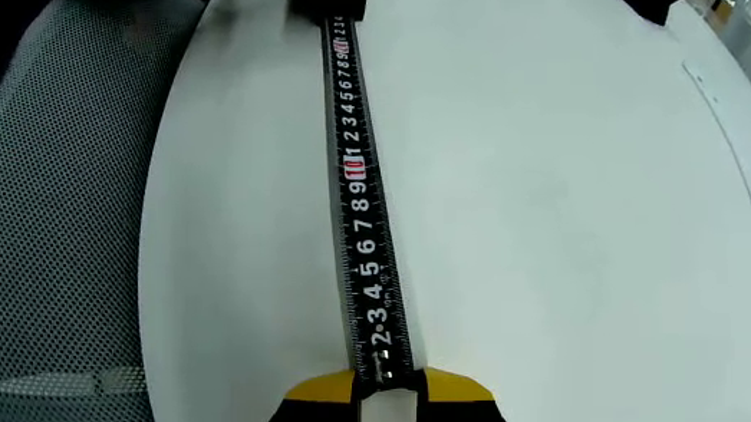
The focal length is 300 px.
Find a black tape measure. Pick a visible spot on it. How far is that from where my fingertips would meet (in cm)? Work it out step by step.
Where the fingertips would meet: at (398, 358), depth ≈ 12.5 cm
Black tape measure: at (372, 293), depth ≈ 11.7 cm
Ahead = object depth - fingertip depth = 11.7 - 12.5 = -0.8 cm
Right of the fingertips ≈ -1.0 cm
Down from the fingertips ≈ -3.3 cm
Straight-line distance = √(ahead² + right² + down²) = √((-0.8)² + (-1.0)² + (-3.3)²) = 3.5 cm
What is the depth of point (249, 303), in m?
0.134
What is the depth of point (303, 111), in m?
0.166
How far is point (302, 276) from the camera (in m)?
0.138
